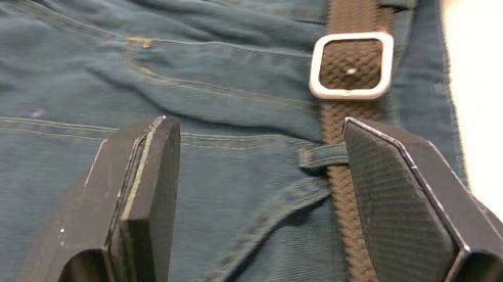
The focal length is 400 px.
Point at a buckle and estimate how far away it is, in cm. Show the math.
Pixel: (356, 94)
Edge pixels: (311, 65), (392, 65)
Apparent size = 392 - 311 = 81 px
True size ~ 4.4 cm
Distance from the camera = focal length * true size / apparent size = 400 * 4.4 / 81 = 21.7 cm
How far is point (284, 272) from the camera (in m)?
0.171
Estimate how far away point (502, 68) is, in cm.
26.4
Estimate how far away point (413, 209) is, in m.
0.068
